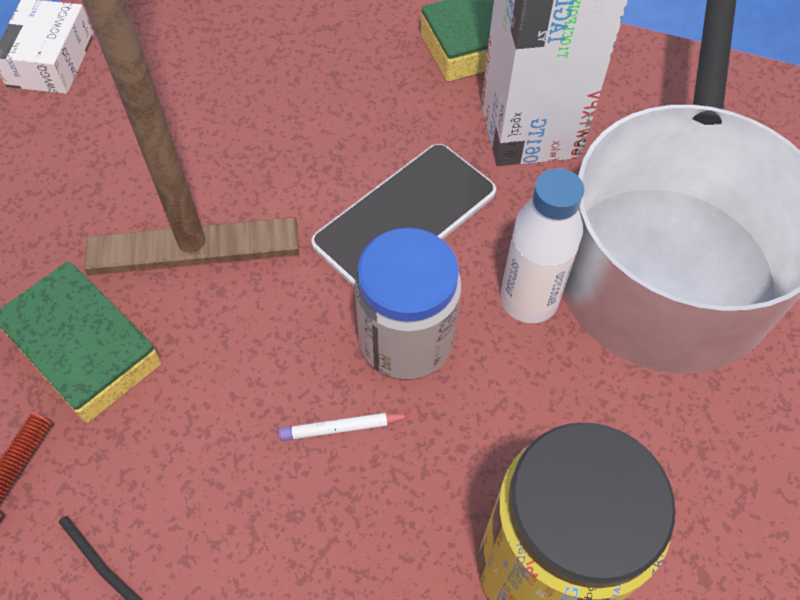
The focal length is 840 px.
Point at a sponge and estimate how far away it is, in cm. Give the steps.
Pixel: (78, 340)
Opposite edges: (31, 286), (126, 391)
Apparent size = √((126 - 31)² + (391 - 286)²) = 142 px
True size ≈ 10.5 cm
Depth = focal length · true size / apparent size = 840 · 10.5 / 142 = 62.1 cm
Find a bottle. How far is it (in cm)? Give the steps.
Pixel: (543, 247)
Opposite edges: (512, 235), (574, 255)
Apparent size = √((574 - 512)² + (255 - 235)²) = 65 px
True size ≈ 4.3 cm
Depth = focal length · true size / apparent size = 840 · 4.3 / 65 = 55.6 cm
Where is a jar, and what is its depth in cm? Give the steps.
Pixel: (578, 518)
Opposite edges: (493, 511), (675, 511)
Apparent size = 675 - 493 = 182 px
True size ≈ 8.8 cm
Depth = focal length · true size / apparent size = 840 · 8.8 / 182 = 40.6 cm
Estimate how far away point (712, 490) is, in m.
0.557
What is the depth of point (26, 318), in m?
0.586
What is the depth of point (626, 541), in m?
0.394
